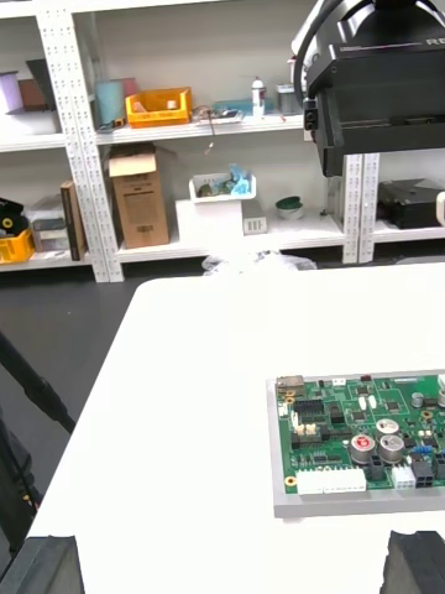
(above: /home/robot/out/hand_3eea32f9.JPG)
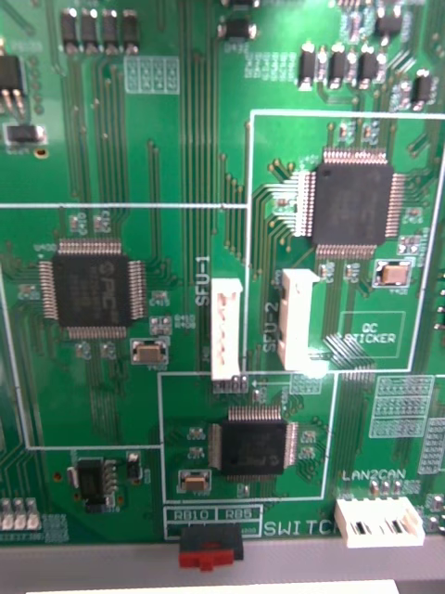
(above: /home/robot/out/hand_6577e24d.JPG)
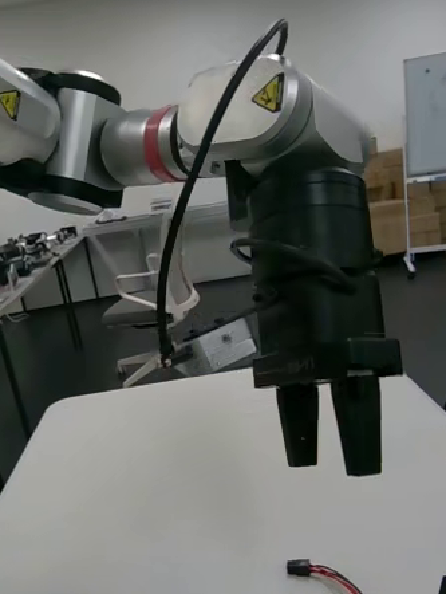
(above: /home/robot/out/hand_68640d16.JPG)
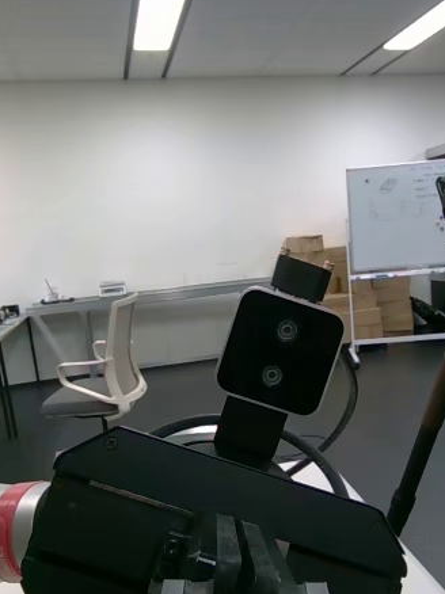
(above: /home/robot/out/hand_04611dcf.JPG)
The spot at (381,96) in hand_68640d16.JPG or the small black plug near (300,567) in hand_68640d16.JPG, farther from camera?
The spot at (381,96) in hand_68640d16.JPG.
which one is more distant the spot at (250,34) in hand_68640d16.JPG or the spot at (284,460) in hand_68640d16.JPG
The spot at (250,34) in hand_68640d16.JPG.
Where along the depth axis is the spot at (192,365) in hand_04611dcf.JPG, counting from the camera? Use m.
5.12 m.
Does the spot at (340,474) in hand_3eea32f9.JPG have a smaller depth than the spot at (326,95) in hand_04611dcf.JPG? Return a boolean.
True
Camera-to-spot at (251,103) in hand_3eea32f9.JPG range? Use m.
2.64 m.
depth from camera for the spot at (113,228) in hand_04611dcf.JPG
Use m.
4.87 m.
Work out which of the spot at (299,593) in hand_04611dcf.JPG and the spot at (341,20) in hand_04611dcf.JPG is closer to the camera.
The spot at (299,593) in hand_04611dcf.JPG.
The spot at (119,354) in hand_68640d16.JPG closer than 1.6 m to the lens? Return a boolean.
False
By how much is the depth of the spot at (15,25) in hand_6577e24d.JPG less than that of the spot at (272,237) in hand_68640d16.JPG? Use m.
0.32 m.
